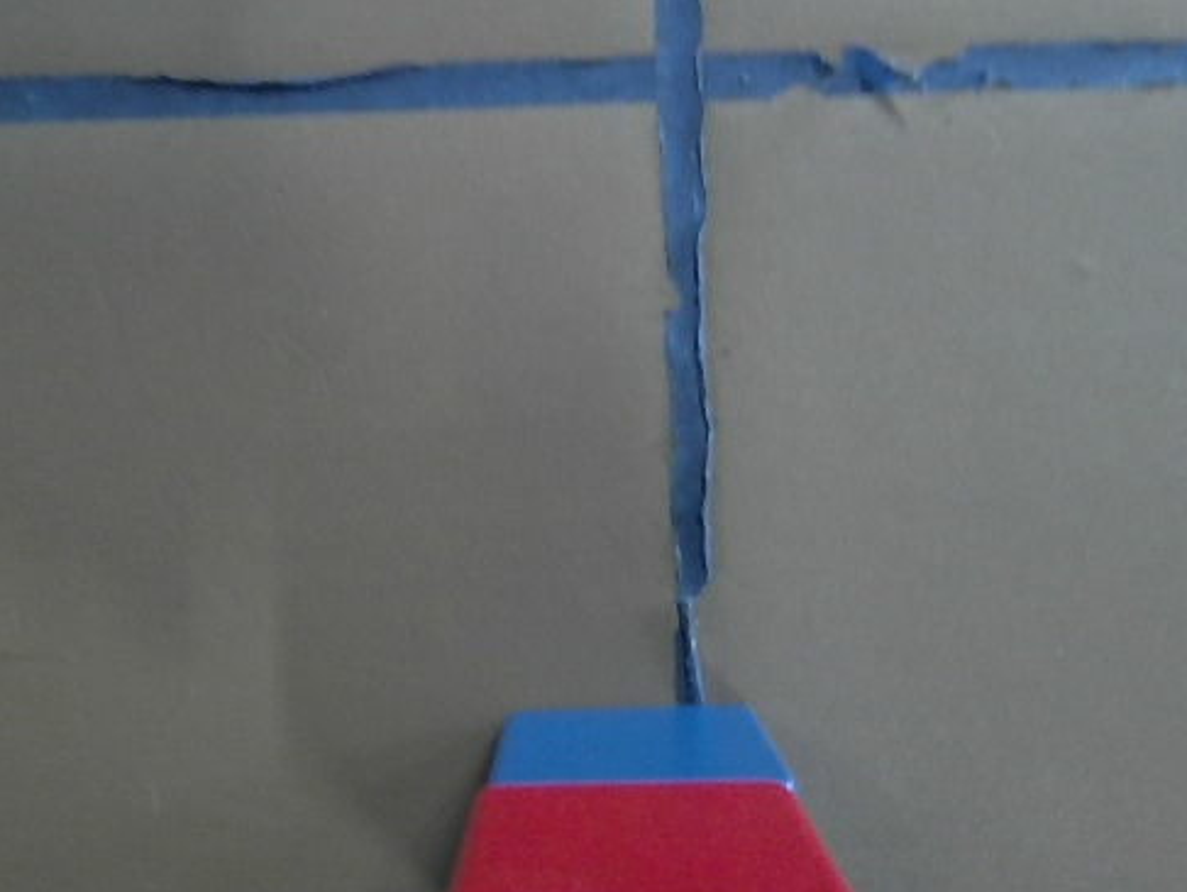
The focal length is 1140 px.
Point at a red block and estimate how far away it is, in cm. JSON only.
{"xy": [707, 856], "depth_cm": 14.9}
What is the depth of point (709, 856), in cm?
14.9
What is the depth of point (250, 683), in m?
0.229
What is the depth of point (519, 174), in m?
0.234
